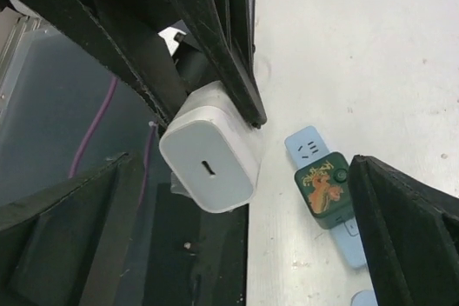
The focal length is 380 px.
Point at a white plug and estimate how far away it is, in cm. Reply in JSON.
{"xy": [209, 141], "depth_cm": 14.2}
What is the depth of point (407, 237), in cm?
9.5
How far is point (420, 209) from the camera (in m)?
0.089
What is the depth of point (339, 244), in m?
0.403
